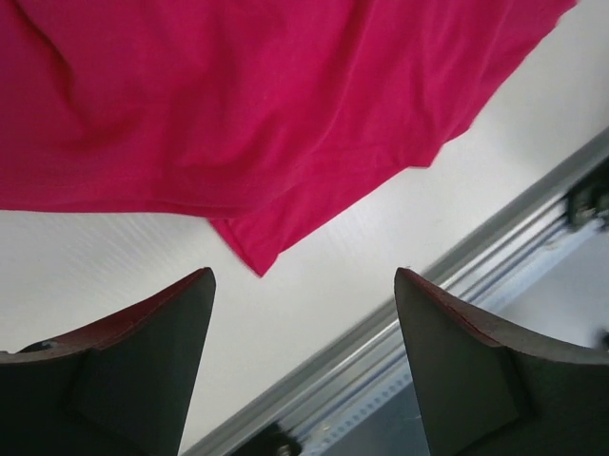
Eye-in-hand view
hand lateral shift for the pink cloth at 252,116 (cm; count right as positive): -3.0
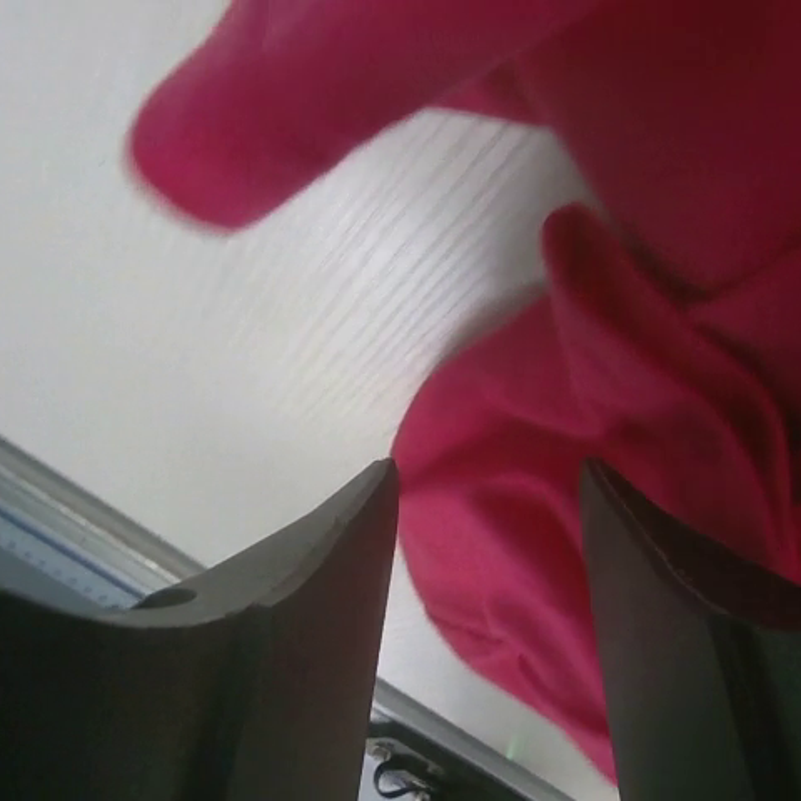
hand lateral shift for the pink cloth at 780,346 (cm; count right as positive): +4.9
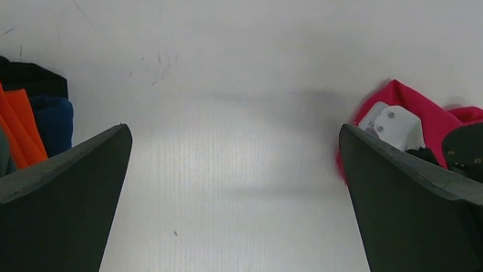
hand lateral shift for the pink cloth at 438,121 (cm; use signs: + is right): +27.1
